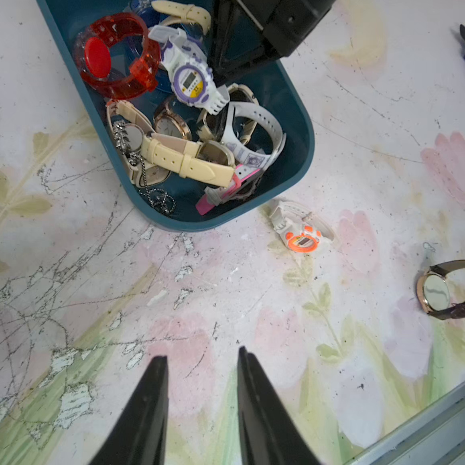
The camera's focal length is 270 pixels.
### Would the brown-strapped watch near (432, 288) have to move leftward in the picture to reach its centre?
Yes.

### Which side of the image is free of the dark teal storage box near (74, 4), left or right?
Right.

